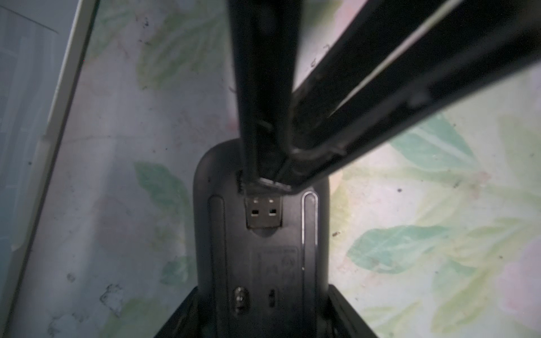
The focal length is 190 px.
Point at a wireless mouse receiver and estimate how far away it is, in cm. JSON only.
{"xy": [264, 212], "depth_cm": 6.8}
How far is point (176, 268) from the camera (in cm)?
9.7
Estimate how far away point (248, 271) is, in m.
0.070
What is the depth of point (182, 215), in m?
0.094
